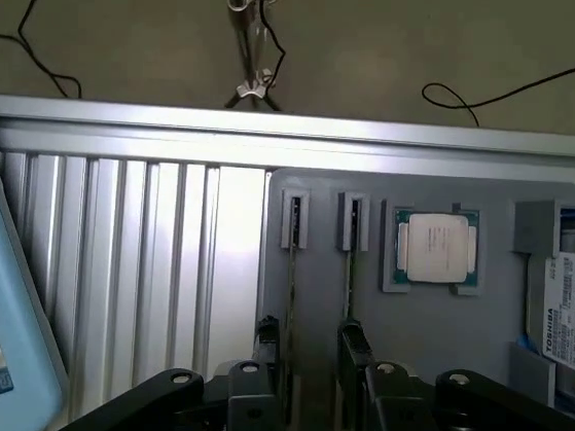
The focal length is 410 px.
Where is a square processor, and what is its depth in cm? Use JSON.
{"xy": [434, 243], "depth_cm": 24.8}
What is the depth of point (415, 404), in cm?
8.9
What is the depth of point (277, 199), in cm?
26.0
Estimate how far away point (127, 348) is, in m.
0.26
